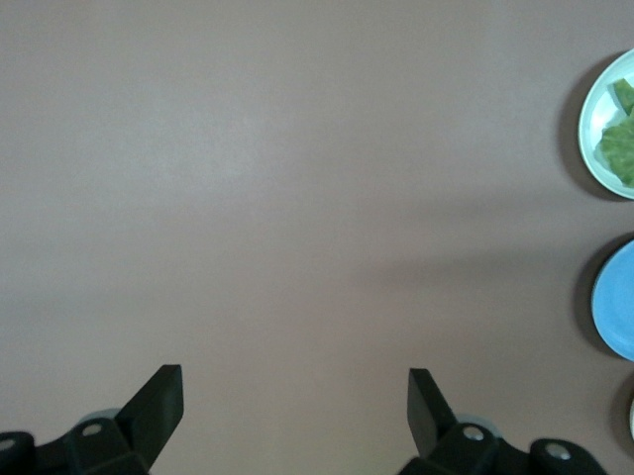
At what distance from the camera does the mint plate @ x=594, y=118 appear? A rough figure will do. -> About 50 centimeters.
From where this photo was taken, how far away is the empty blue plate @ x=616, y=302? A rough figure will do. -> The depth is 54 centimeters.
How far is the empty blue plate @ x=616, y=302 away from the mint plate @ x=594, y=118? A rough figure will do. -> Straight line: 26 centimeters.
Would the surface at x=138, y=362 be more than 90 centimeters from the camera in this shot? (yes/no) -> No
